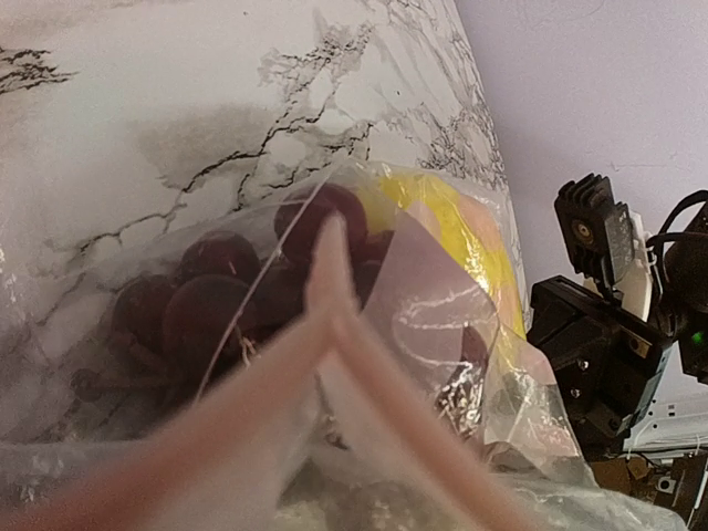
Relative to the camera, the surface at (253,305) sits at a depth of 0.082 metres.
A string stretched from the surface at (136,228) to the surface at (101,127) would measure 0.028 metres.
The estimated depth of the surface at (69,413) from the camera is 0.061 metres.
Seen from the camera, the surface at (101,127) lies at a depth of 0.073 metres.
Between the surface at (206,321) and the surface at (542,105), the one lying at greater depth is the surface at (542,105).
Along the camera's viewing axis, the surface at (159,96) is 0.088 metres out.
From the look of it, the surface at (136,228) is 0.082 metres from the camera.
